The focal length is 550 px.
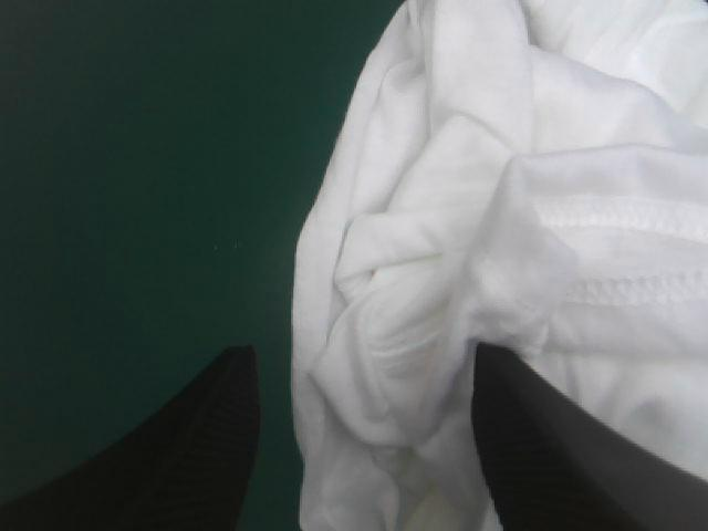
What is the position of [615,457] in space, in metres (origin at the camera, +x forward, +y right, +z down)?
(0.075, 0.036, 0.030)

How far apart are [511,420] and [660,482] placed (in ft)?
0.097

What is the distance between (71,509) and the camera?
64 mm

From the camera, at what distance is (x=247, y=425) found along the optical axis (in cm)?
11.1

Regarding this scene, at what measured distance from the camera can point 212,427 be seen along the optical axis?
3.60 inches

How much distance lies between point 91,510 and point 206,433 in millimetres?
26

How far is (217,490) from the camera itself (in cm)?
9.4

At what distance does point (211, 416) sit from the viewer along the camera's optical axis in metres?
0.091

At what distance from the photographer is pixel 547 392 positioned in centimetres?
9.4

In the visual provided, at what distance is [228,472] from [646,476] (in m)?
0.068

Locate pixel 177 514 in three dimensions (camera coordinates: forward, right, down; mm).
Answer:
(74, -24, 37)

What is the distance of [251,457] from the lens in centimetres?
11.5

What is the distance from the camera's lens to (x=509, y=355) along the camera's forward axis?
10.9cm

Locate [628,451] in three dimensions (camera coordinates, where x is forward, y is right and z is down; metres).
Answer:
(0.076, 0.038, 0.029)

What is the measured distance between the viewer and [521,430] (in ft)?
0.298

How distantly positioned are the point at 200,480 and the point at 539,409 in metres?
0.054
